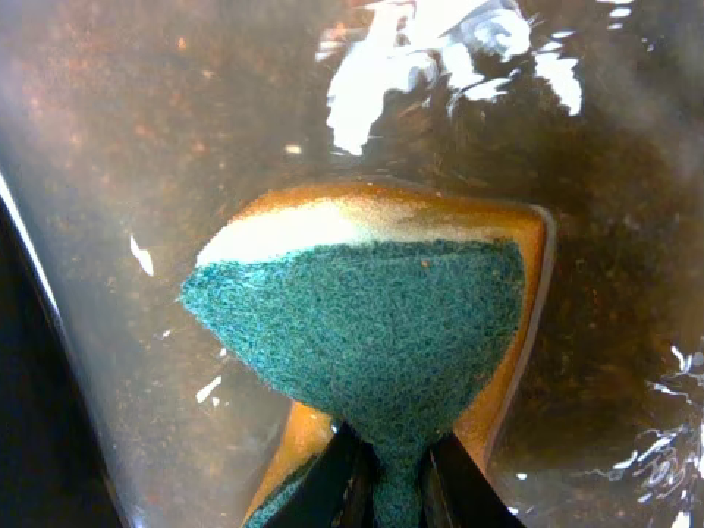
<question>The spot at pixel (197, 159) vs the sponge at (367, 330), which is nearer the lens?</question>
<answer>The sponge at (367, 330).</answer>
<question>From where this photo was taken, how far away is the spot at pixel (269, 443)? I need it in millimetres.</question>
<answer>113 mm.</answer>
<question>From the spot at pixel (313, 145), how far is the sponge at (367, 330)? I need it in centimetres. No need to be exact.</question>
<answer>4 cm.</answer>
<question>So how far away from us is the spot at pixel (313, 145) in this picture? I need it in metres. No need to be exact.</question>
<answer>0.09 m.</answer>
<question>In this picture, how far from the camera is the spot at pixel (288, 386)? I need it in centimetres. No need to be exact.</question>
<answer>8 cm.</answer>
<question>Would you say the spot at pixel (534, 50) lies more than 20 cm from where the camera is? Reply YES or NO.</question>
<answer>NO.</answer>
